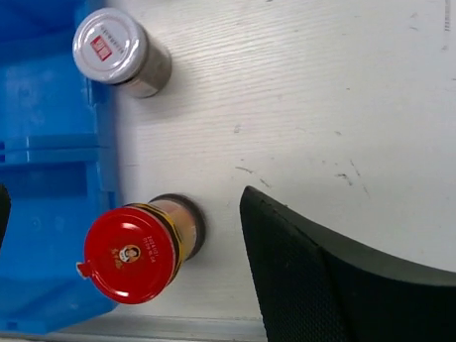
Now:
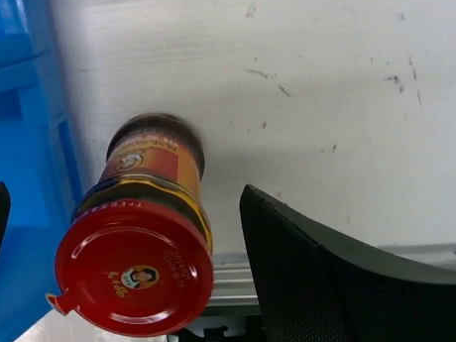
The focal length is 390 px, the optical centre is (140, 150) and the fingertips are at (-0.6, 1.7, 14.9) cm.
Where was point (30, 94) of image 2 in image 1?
[92, 167]
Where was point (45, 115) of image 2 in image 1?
[99, 181]
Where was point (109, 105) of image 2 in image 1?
[144, 188]
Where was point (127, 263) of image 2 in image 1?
[124, 243]
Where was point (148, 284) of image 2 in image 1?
[134, 259]
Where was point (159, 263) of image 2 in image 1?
[141, 243]
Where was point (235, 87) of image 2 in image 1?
[229, 178]
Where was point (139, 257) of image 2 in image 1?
[130, 239]
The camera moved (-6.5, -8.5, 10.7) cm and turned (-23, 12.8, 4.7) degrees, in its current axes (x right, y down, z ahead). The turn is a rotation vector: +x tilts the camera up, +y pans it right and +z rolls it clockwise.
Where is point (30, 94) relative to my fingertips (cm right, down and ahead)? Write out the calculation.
Match in image 1: (92, 167)
Lens distortion: small
With the camera's turn undone = (92, 167) rotated by (23, -12.8, -4.7) degrees = (-13, 8)
Shift in y = 8 − 94 = -86 px
Pixels from centre = 8 − 150 = -142 px
Depth = (focal length × move down − pixels from centre × move ahead) / shift = (390 × (-8.5) − (-142) × 10.7) / (-86) = (-3315 − (-1519.4)) / (-86) = -1795.6 / (-86) = 20.9 cm
Right of the camera = (x − centre x) × depth / focal length = (30 − 140) × 20.9 / 390 = -5.9 cm
Down from the camera = (y − centre y) × depth / focal length = (94 − 150) × 20.9 / 390 = -3.0 cm
From the fingertips = (right, down, depth) − fingertips = (-5.9, -3.0, 20.9) − (-0.6, 1.7, 14.9) = (-5.3, -4.7, 6.0) cm
Is that point where the fingertips would close? no
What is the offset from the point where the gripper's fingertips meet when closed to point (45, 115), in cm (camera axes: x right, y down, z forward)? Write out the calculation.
Match in image 1: (99, 181)
Lens distortion: small
With the camera's turn undone = (99, 181) rotated by (23, -12.8, -4.7) degrees = (-2, 24)
Shift in y = 24 − 115 = -91 px
Pixels from centre = 24 − 150 = -126 px
Depth = (focal length × move down − pixels from centre × move ahead) / shift = (390 × (-8.5) − (-126) × 10.7) / (-91) = (-3315 − (-1348.2)) / (-91) = -1966.8 / (-91) = 21.6 cm
Right of the camera = (x − centre x) × depth / focal length = (45 − 140) × 21.6 / 390 = -5.3 cm
Down from the camera = (y − centre y) × depth / focal length = (115 − 150) × 21.6 / 390 = -1.9 cm
From the fingertips = (right, down, depth) − fingertips = (-5.3, -1.9, 21.6) − (-0.6, 1.7, 14.9) = (-4.7, -3.6, 6.7) cm
Is that point where the fingertips would close? no
